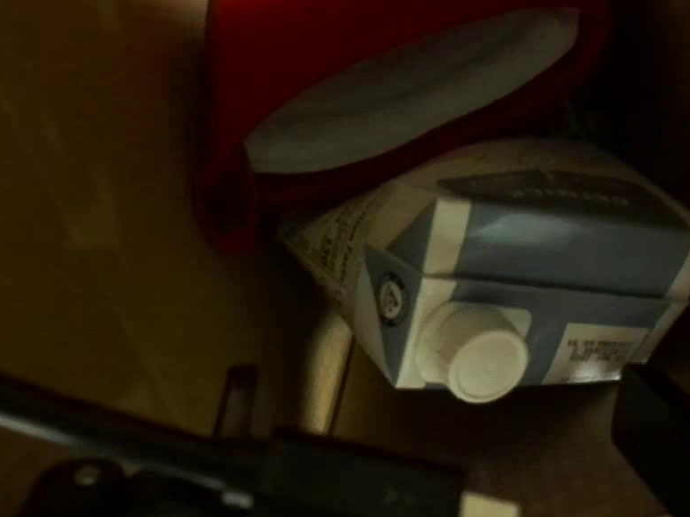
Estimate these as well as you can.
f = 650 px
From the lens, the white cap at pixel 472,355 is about 18.7 centimeters away.
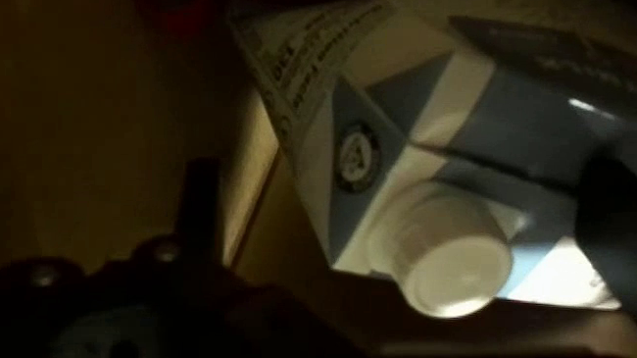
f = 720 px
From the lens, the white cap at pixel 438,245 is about 15.2 centimeters away.
